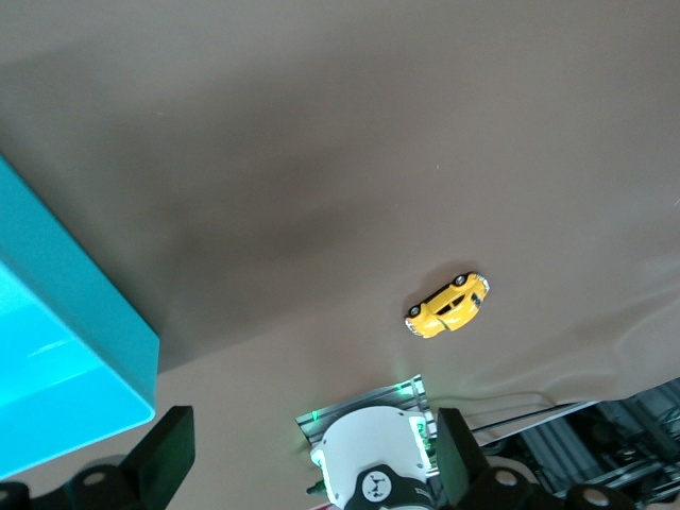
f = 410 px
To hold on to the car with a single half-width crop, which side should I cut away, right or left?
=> left
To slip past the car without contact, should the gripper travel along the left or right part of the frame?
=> left
